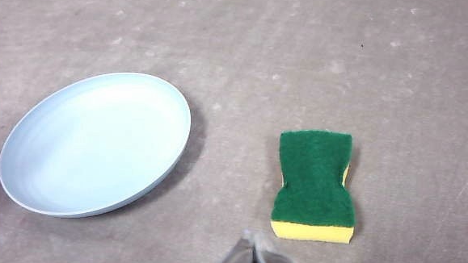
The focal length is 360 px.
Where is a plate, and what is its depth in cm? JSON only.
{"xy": [105, 138], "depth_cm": 40.9}
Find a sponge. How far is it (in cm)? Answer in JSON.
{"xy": [314, 209], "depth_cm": 29.7}
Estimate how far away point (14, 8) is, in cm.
63.6
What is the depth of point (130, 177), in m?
0.37
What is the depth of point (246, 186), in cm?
35.7
